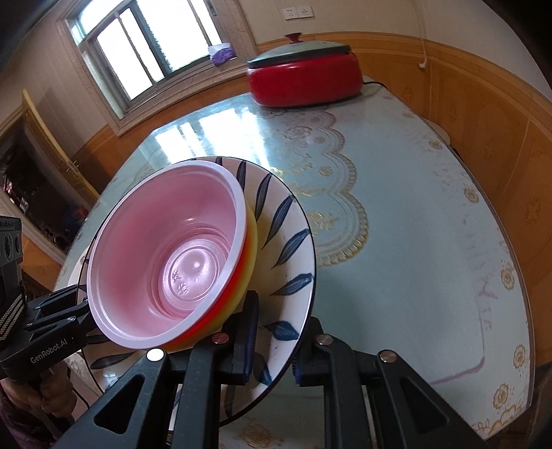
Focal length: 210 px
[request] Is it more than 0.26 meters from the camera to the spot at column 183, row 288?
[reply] no
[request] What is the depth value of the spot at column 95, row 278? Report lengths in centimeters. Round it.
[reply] 10 centimeters
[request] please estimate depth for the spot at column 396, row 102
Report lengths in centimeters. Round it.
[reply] 38 centimeters
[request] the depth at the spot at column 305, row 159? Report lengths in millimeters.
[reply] 314 millimeters
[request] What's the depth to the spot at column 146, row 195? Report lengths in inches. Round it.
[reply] 5 inches
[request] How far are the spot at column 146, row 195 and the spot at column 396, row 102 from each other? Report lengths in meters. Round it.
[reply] 0.57 meters
